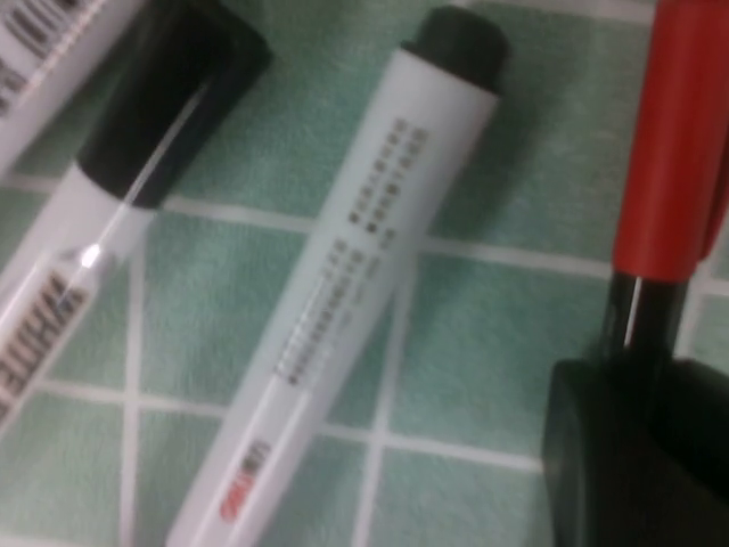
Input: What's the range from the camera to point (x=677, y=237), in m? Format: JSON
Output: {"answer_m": 0.101}
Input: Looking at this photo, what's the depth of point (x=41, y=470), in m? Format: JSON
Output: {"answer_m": 0.151}
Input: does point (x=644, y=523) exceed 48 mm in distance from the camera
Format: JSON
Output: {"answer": true}
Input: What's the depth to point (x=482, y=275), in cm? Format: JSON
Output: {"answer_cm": 12.5}
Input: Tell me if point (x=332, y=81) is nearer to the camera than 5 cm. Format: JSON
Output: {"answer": false}
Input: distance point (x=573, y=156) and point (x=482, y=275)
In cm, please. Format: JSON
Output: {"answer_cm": 2.6}
